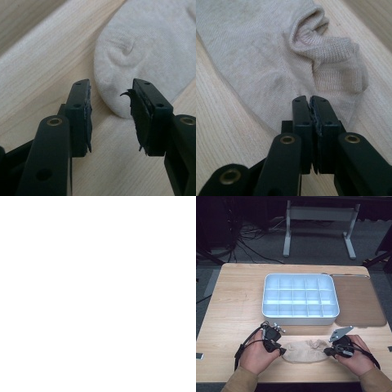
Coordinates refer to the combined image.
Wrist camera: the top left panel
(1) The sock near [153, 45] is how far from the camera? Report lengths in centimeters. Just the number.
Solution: 14.4
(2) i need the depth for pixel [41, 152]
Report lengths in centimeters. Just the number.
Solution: 5.9
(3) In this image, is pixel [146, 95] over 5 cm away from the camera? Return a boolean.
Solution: true
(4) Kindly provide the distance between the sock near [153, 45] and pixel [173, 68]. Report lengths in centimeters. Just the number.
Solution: 2.5
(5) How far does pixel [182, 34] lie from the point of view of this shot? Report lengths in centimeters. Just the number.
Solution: 15.1
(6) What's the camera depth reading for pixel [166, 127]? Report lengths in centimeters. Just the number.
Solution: 8.0
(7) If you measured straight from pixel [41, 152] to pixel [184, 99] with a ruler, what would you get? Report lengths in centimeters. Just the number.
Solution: 12.8
